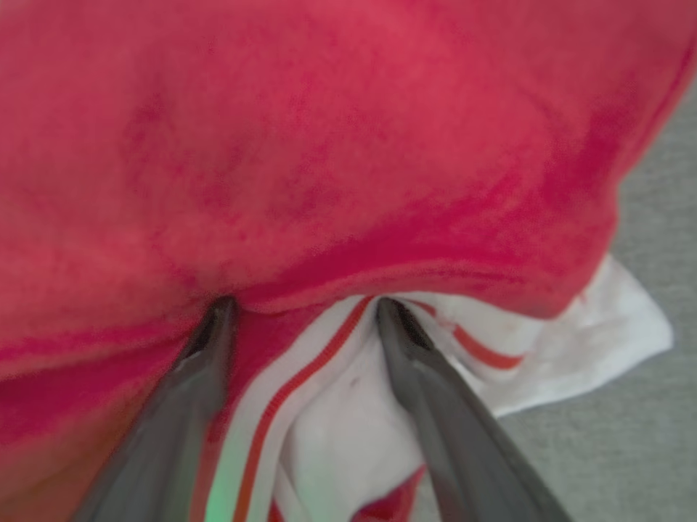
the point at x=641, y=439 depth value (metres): 0.098
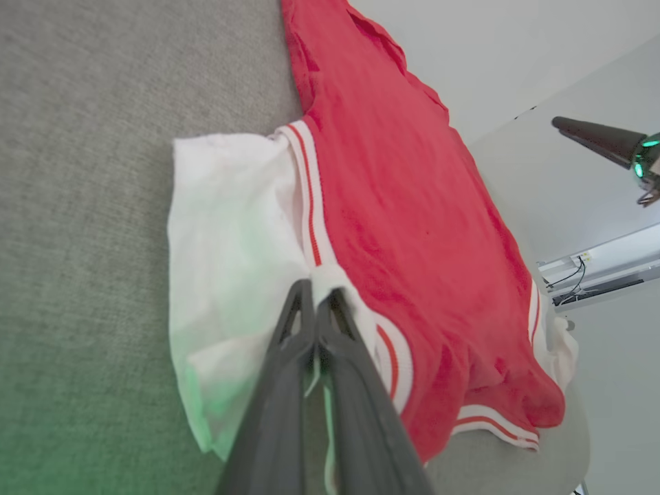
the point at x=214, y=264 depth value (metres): 0.105
